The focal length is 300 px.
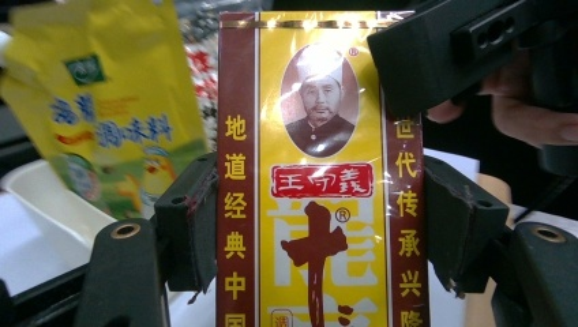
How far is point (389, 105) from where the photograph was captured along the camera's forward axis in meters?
0.08

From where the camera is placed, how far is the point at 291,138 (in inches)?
3.09

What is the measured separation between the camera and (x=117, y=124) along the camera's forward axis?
21.6 cm

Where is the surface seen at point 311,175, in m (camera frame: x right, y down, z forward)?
(0.006, 0.003, 0.077)

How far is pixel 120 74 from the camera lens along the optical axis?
0.20m

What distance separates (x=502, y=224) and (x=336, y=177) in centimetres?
3.7

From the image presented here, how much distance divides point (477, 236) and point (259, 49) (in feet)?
0.23

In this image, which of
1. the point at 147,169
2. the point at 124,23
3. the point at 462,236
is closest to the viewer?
the point at 462,236

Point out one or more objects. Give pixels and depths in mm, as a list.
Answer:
- carton [321,179]: 77 mm

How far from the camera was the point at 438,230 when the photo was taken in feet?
0.24

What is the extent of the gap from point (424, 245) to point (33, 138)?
0.30m

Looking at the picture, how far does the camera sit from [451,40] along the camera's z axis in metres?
0.07

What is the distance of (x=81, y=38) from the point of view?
0.20 metres

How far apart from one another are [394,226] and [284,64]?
5.2 cm

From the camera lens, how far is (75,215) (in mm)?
264

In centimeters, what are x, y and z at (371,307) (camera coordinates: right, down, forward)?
(2.1, 3.6, 7.4)

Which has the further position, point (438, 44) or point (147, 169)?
point (147, 169)

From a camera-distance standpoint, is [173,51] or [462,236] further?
[173,51]
